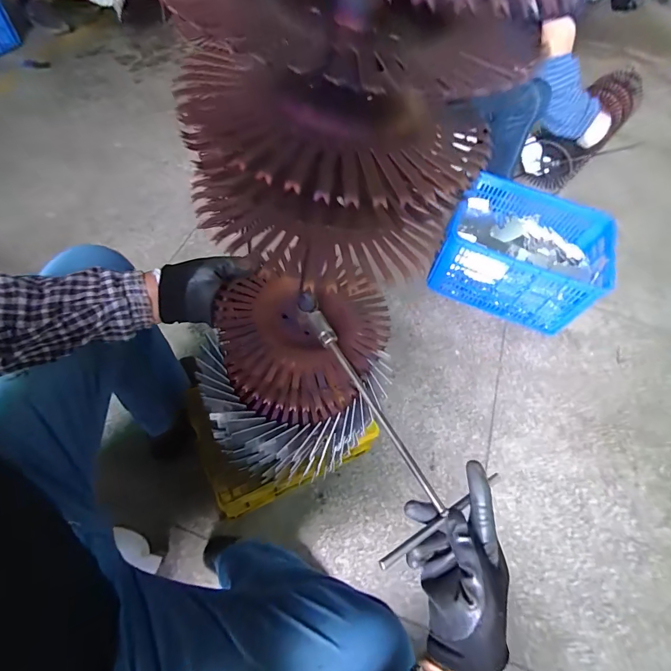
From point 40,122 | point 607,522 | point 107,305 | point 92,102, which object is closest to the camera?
point 107,305

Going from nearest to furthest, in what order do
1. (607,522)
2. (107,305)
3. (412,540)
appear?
(412,540)
(107,305)
(607,522)

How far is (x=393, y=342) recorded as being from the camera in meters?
1.139

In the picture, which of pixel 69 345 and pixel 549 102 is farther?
pixel 549 102

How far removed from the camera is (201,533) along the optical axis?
2.725 ft

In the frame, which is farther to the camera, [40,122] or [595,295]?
[40,122]

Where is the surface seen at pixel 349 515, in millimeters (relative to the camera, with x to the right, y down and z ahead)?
(34, 433, 913)

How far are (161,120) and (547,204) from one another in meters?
1.452

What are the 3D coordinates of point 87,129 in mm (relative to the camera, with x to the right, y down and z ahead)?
(-843, -701, 1293)

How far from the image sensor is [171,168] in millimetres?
1292

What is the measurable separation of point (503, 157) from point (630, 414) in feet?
2.728

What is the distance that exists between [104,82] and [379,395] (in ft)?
5.415

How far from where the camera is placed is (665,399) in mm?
1109

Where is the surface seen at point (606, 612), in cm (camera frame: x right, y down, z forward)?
(60.6, 61.7, 84.8)

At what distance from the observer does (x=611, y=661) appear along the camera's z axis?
2.618ft

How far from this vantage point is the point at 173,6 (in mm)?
1570

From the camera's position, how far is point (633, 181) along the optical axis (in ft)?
5.998

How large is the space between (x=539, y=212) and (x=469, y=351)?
0.496 metres

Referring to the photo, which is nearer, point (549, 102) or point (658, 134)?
point (549, 102)

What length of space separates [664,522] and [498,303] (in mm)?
685

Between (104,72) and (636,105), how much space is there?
2165 millimetres

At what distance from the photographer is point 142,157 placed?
4.321ft

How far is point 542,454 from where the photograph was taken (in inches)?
40.22
